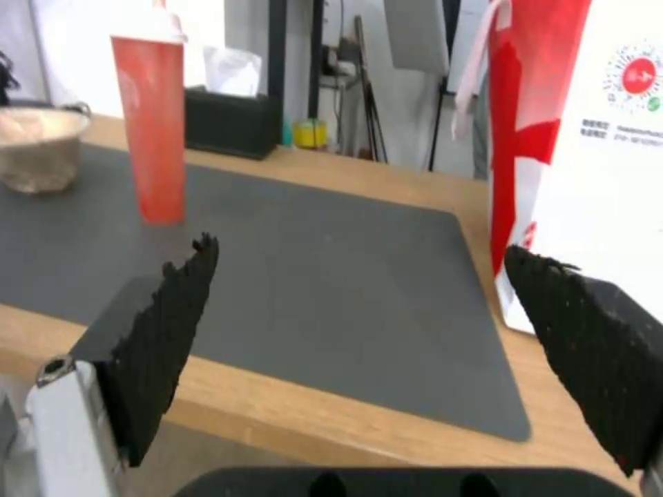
- In three-dimensional space, how far apart are the spot at pixel column 400, row 88 and the spot at pixel column 371, row 304?
- Just about 2617 mm.
- What is the distance between the camera and the spot at pixel column 622, row 19?
- It's 265 mm away.
- Of the two, the spot at pixel column 400, row 88 and the spot at pixel column 371, row 304, which one is farther back?
- The farther one is the spot at pixel column 400, row 88.
- Estimate the camera's range to the spot at pixel column 224, row 369.
- 273 mm from the camera.
- Quick one: the spot at pixel column 77, row 398 or the spot at pixel column 50, row 54, which is farther out from the camera?
- The more distant is the spot at pixel column 50, row 54.
